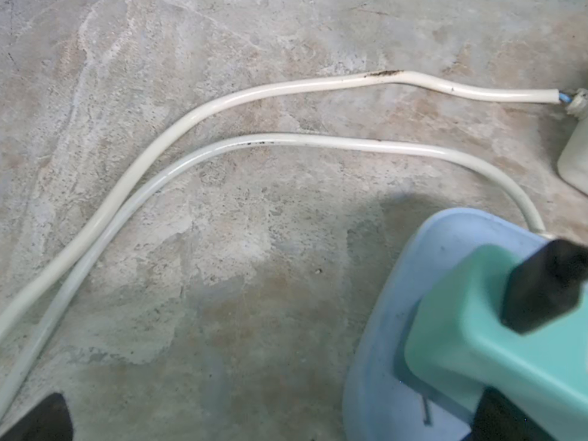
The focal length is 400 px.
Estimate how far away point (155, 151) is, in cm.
19.3
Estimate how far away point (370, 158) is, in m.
0.197
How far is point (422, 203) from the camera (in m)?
0.186
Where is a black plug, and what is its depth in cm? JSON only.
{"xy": [537, 275], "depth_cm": 7.6}
